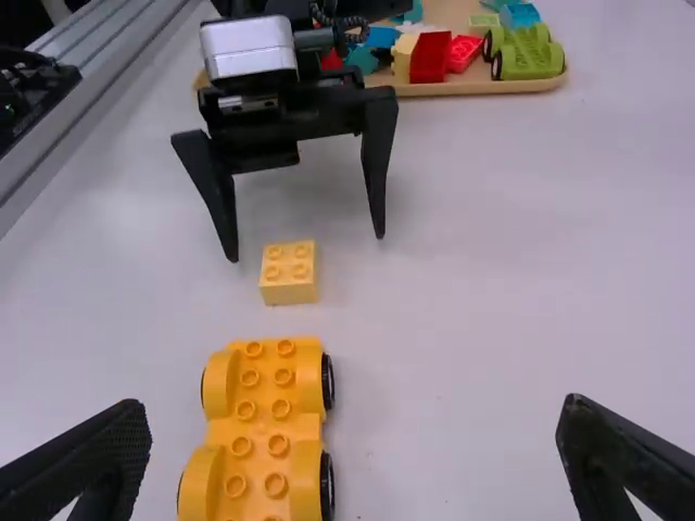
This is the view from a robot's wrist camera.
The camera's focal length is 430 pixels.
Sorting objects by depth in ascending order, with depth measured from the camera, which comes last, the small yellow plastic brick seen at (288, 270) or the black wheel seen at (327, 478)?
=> the small yellow plastic brick
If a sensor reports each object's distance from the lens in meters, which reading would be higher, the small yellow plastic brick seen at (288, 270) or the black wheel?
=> the small yellow plastic brick
